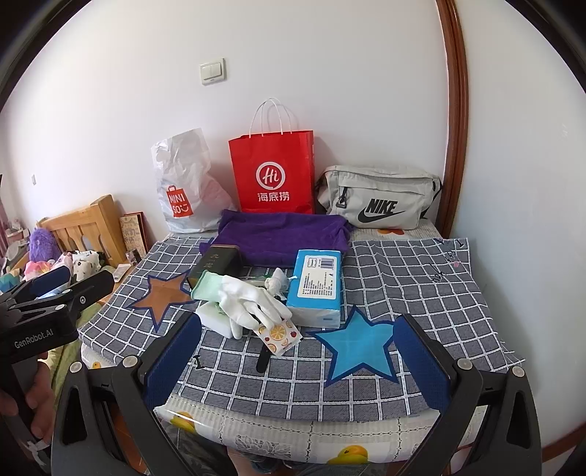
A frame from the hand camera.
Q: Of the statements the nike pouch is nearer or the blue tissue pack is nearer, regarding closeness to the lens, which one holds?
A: The blue tissue pack is nearer.
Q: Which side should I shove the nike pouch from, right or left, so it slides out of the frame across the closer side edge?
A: Left.
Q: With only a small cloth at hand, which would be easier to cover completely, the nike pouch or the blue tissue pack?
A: The blue tissue pack.
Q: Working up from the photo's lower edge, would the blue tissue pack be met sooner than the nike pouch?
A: Yes.
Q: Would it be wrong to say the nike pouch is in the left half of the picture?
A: Yes.
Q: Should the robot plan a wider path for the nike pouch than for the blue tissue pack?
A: Yes.
